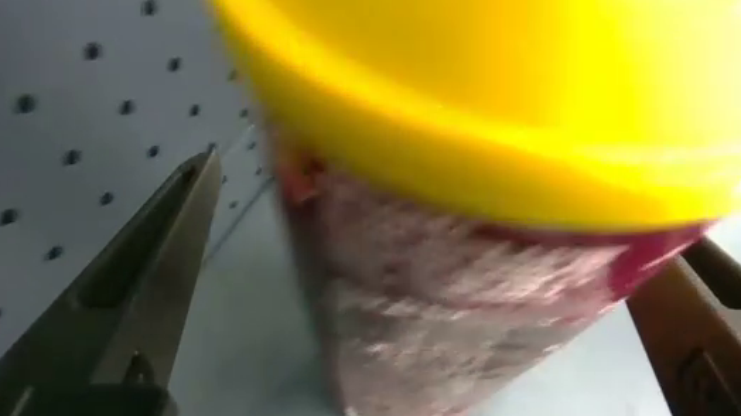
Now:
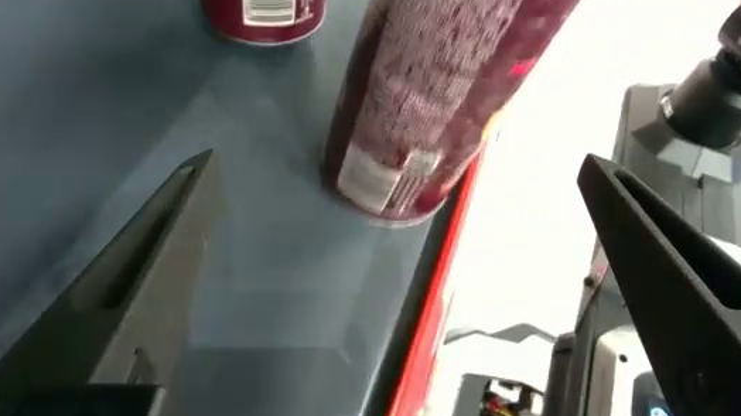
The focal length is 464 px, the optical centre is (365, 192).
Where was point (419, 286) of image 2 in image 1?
out of view
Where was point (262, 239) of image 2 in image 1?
out of view
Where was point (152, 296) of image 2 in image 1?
on the gripper
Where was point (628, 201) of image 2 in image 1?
on the gripper
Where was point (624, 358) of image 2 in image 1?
out of view
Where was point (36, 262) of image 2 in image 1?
out of view
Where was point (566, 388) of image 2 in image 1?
out of view
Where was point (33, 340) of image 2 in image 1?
on the gripper
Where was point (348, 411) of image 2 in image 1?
out of view
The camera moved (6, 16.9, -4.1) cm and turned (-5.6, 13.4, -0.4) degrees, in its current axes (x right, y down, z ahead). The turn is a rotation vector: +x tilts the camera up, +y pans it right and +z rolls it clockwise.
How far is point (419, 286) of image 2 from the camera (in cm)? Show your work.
Match in image 1: out of view, so can't triangulate
Depth by eye ≈ 20.4 cm
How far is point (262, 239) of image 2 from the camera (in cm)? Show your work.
Match in image 1: out of view, so can't triangulate
Depth by eye ≈ 20.0 cm
